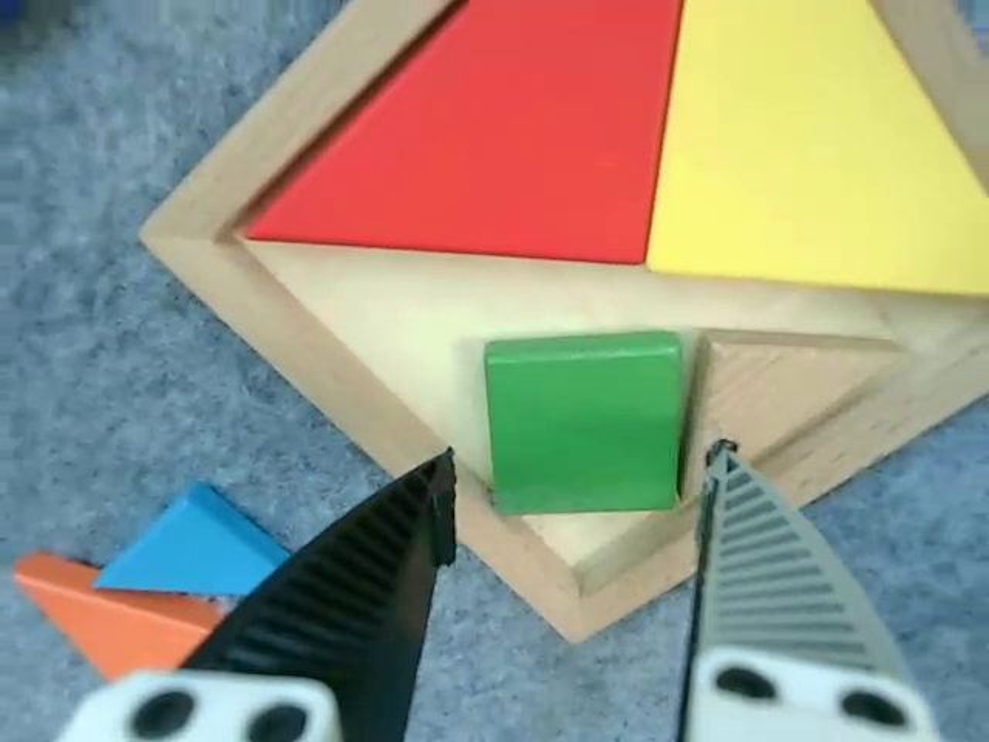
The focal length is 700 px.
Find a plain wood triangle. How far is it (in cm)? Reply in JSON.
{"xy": [781, 385], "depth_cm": 12.8}
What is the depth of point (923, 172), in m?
0.111
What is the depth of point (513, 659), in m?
0.169
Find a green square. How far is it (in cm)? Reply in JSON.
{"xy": [584, 419], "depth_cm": 13.1}
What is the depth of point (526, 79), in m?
0.107
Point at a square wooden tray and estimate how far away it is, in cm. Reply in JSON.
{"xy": [231, 263], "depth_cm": 12.2}
